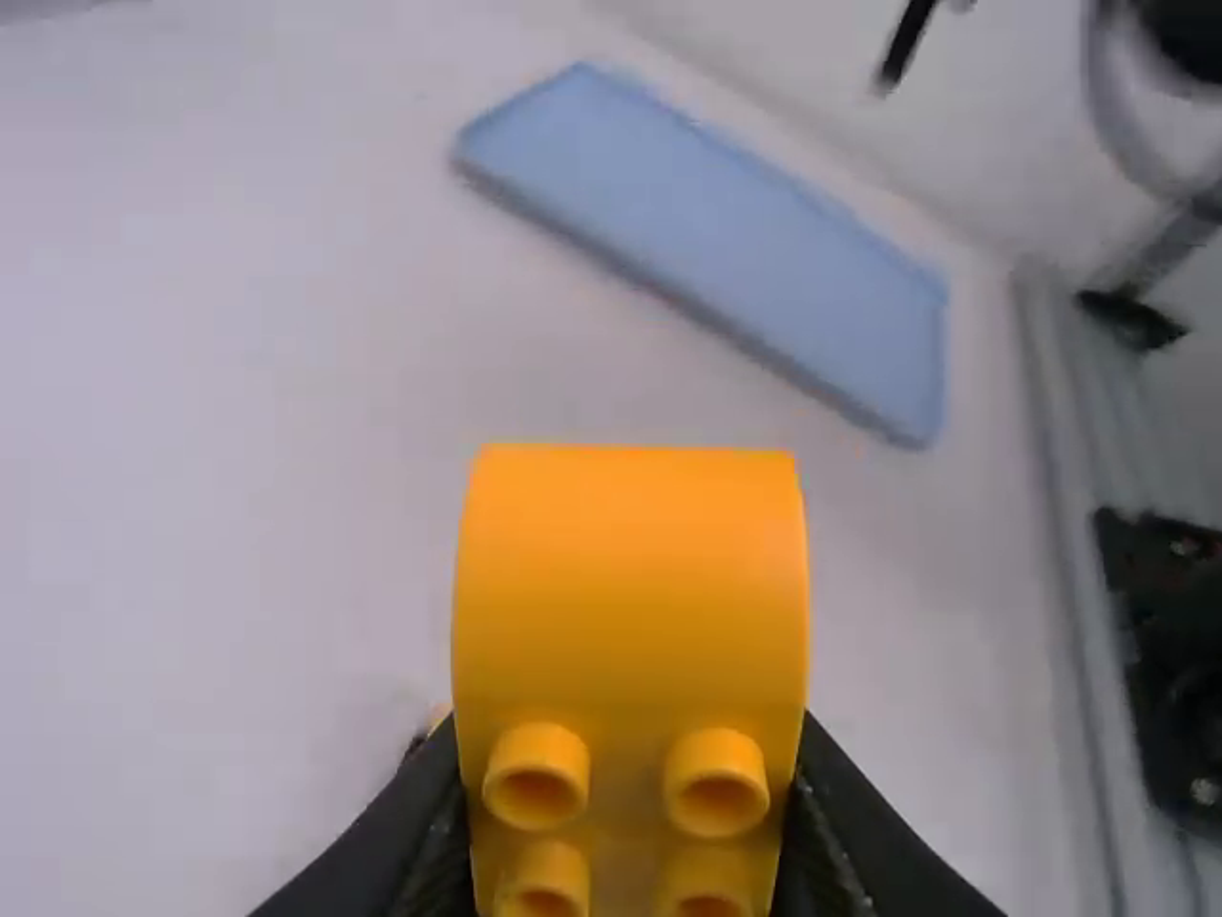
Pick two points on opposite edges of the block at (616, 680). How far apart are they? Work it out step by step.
Actual span: about 3.0 cm
Opposite edges: (451, 680), (808, 680)
Apparent span = 808 - 451 = 357 px
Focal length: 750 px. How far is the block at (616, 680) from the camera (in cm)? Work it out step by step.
Depth = focal length * actual span / apparent span = 750 * 3.0 / 357 = 6.3 cm
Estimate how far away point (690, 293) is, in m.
0.48
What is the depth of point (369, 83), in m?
0.49
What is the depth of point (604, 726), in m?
0.06
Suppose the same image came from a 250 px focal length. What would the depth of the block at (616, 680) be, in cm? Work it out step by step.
Depth = focal length * actual span / apparent span = 250 * 3.0 / 357 = 2.1 cm
